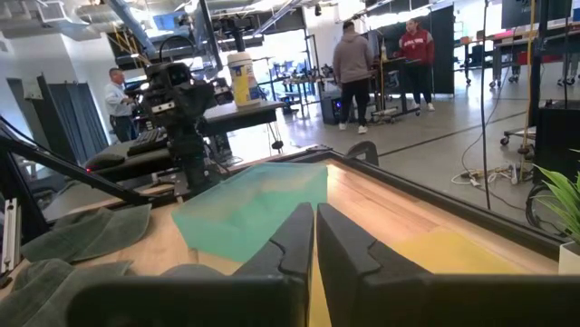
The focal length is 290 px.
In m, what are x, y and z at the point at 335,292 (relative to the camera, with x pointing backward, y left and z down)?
(-0.078, -0.013, 0.034)

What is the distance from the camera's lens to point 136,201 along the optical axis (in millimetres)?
696

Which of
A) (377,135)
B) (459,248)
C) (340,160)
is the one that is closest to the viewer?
(459,248)

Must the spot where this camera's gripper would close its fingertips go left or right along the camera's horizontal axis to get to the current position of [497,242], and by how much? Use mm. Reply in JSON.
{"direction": "right", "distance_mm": 261}

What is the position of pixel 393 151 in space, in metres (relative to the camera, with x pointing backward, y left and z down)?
(-3.305, -1.185, -0.153)

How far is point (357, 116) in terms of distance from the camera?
4.897 metres

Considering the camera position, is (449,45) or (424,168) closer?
(424,168)

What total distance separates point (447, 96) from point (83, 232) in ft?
17.950

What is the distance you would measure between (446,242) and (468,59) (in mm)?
5024

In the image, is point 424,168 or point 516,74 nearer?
point 424,168

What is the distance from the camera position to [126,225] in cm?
57.2

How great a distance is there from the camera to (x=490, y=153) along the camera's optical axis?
2.782 metres

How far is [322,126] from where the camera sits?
5.031 meters

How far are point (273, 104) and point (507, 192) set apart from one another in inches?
76.19

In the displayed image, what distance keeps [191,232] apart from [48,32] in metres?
5.226

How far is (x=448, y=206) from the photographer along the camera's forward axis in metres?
0.468

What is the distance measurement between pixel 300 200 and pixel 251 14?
4.950 m

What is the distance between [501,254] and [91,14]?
541.5cm

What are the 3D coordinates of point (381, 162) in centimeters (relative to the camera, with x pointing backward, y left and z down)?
(-307.9, -97.9, -2.8)

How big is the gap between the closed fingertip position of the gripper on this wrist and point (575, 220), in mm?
278

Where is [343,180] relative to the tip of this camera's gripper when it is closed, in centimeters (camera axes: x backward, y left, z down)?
(-55.6, -11.5, 1.6)

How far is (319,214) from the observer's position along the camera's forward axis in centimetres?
9.5

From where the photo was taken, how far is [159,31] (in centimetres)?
460.8

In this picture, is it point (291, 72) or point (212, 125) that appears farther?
point (291, 72)

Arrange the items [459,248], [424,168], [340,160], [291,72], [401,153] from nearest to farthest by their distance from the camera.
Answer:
[459,248] < [340,160] < [424,168] < [401,153] < [291,72]

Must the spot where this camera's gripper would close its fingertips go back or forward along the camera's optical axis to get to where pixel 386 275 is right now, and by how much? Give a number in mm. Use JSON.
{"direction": "back", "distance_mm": 51}

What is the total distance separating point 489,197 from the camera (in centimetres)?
206.0
